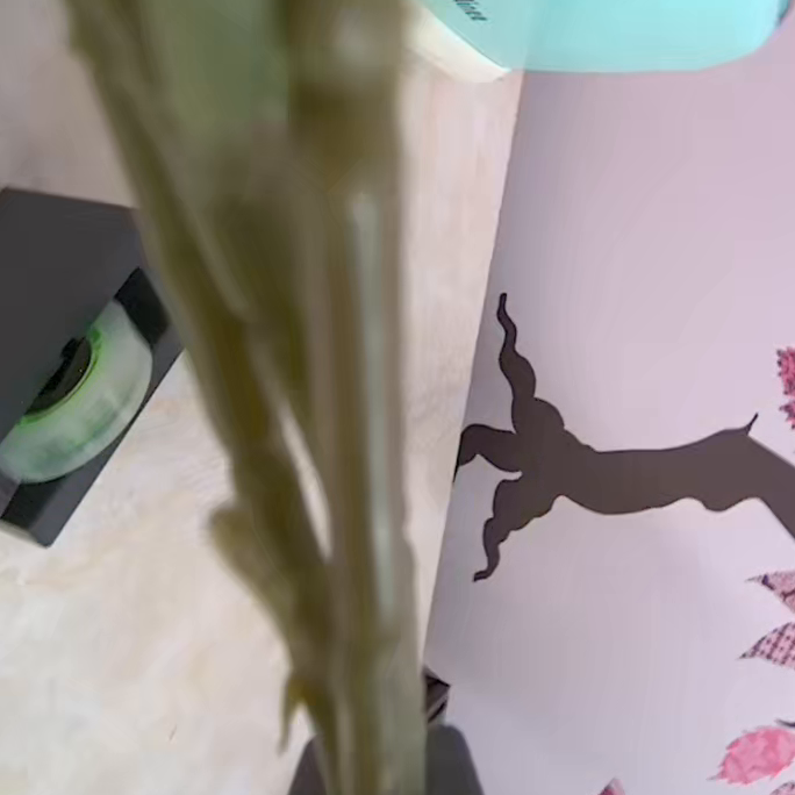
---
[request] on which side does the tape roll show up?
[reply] Left.
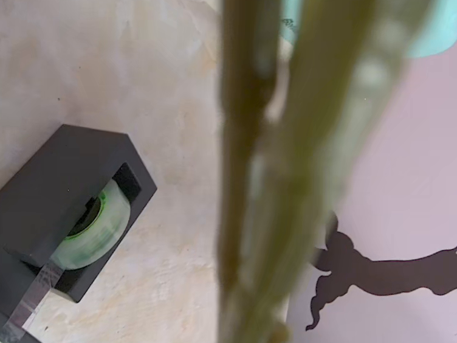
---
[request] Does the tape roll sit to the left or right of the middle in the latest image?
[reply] Left.
